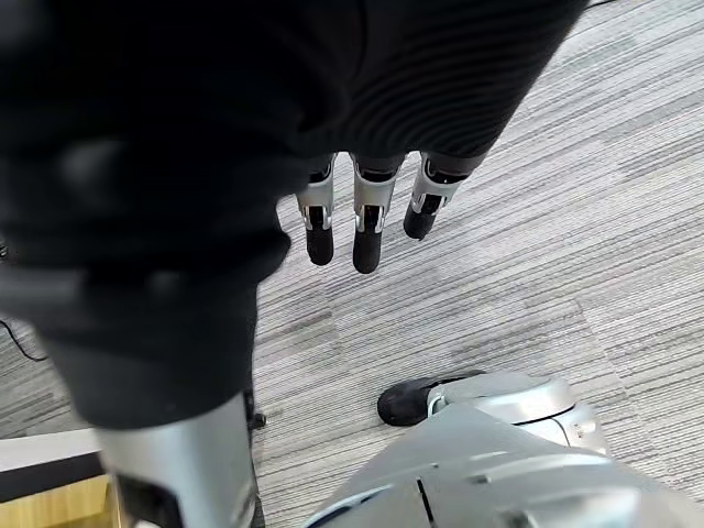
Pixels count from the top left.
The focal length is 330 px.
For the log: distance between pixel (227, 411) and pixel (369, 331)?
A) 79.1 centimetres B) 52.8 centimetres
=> B
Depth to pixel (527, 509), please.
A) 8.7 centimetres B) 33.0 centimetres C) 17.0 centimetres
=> A
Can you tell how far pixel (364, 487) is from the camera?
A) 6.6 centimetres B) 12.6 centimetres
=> B
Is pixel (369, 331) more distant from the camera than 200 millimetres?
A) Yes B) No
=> A
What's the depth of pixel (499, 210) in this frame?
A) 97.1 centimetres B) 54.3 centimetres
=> B
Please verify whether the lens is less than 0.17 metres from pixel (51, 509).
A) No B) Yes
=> A
